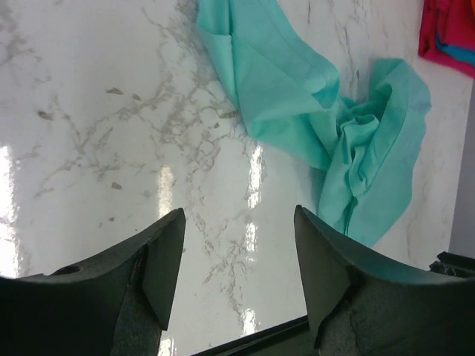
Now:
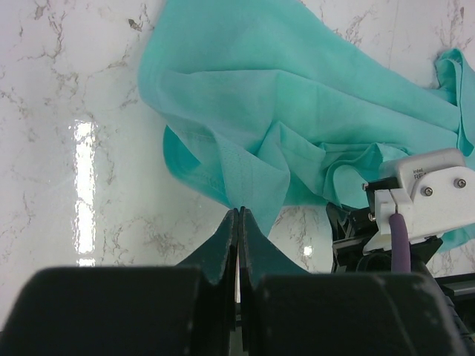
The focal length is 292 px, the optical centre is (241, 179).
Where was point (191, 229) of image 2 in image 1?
hidden
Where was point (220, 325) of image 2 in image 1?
on the gripper
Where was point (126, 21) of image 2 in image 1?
[35, 111]
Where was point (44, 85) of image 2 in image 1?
out of view
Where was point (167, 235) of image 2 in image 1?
hidden
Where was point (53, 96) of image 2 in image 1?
out of view
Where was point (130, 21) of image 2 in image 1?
[39, 111]
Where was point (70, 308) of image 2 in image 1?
on the gripper
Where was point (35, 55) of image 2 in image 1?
out of view
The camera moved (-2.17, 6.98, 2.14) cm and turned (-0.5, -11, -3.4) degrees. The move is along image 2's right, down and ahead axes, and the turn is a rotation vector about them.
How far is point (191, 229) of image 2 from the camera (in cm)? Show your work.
Same point in image 1: hidden, so can't triangulate
Depth by eye ≈ 30.4 cm
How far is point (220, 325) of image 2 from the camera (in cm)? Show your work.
Same point in image 1: it moves with the camera, so can't triangulate
Depth by eye ≈ 5.7 cm
